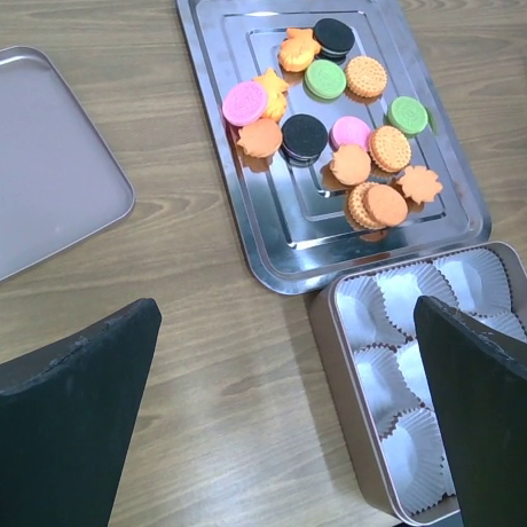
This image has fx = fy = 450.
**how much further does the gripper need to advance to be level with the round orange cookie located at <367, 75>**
approximately 0.368 meters

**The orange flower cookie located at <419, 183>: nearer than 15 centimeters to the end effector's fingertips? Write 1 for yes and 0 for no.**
0

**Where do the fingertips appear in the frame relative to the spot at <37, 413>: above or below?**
above

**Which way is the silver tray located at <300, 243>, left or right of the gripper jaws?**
right

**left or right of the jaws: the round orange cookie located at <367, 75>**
right

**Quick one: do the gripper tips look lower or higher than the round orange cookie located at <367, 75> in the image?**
lower

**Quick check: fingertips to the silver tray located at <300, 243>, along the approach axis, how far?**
approximately 0.187 meters

